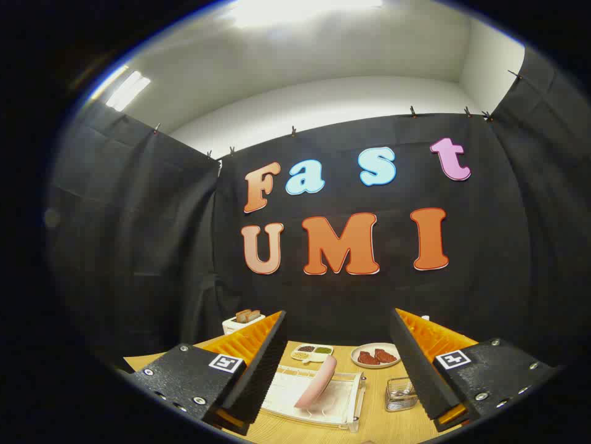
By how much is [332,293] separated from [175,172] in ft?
3.812

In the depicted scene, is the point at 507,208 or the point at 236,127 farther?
the point at 236,127

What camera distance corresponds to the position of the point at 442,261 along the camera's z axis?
614 millimetres

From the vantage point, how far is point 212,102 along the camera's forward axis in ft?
5.185

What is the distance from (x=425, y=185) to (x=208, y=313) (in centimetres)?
133.0

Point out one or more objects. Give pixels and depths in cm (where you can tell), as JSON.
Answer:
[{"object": "clear white dish rack", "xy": [348, 411]}, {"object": "small wire basket", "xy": [401, 394]}, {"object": "small divided dish", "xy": [311, 353], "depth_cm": 60.9}, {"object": "pink plate", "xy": [315, 383]}]

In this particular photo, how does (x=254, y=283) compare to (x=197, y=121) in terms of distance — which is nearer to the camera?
(x=254, y=283)

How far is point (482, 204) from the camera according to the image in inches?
22.16

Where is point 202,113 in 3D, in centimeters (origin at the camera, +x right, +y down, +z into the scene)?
(-111.1, -135.1, 173.5)

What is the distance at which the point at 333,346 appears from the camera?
2.197ft

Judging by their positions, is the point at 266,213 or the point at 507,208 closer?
the point at 507,208

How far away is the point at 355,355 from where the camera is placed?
544 mm

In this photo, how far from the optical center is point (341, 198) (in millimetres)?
859

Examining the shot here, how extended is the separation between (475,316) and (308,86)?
200.2 cm

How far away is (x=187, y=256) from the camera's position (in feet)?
3.311

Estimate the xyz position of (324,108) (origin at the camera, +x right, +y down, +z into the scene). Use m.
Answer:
(0.149, -0.877, 1.145)

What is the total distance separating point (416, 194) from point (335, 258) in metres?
0.459

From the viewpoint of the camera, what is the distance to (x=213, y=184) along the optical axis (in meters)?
1.238
